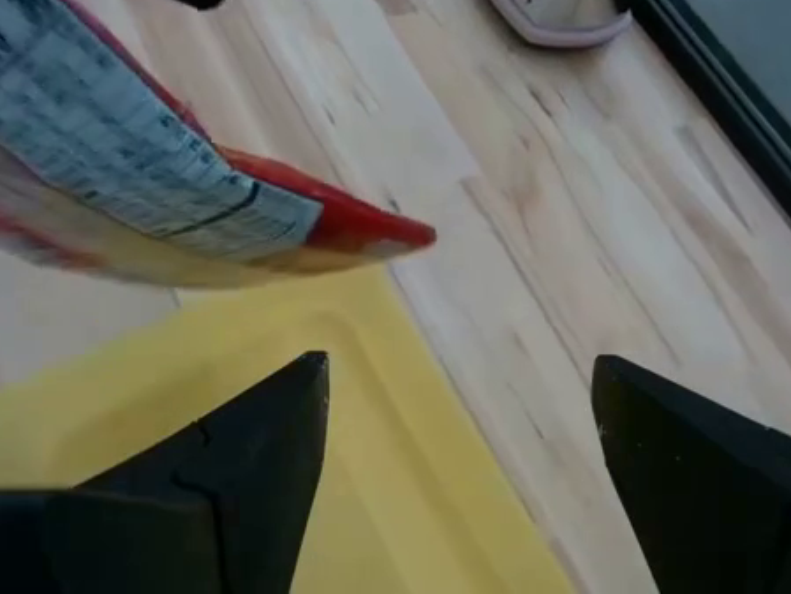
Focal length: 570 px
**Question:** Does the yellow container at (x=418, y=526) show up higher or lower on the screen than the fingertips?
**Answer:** lower

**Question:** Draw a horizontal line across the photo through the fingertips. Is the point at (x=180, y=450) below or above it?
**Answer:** below

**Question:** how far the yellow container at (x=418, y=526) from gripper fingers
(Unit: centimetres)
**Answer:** 23cm

